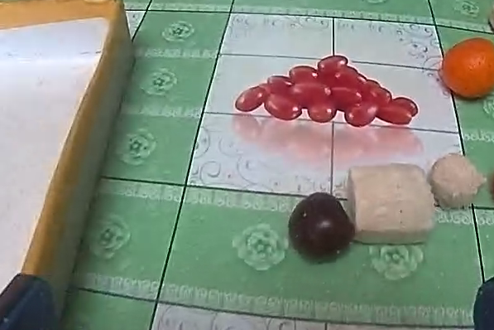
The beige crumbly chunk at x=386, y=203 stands 2.9 cm high.
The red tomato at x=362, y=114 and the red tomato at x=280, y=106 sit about 4.3 cm from each other.
